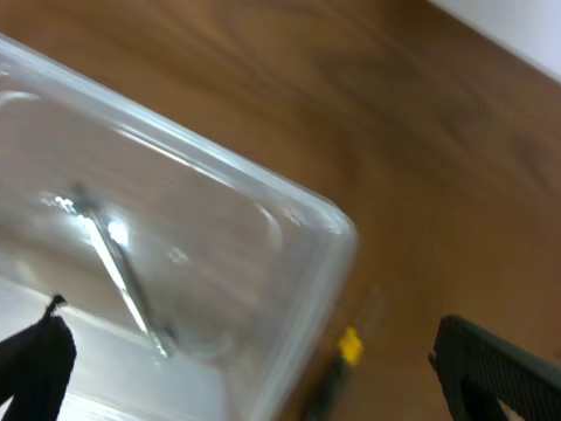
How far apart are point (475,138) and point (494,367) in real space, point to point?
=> Roughly 14.5 in.
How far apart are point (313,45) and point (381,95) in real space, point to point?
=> Roughly 3.2 in.
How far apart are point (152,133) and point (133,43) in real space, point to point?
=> Roughly 3.1 in.
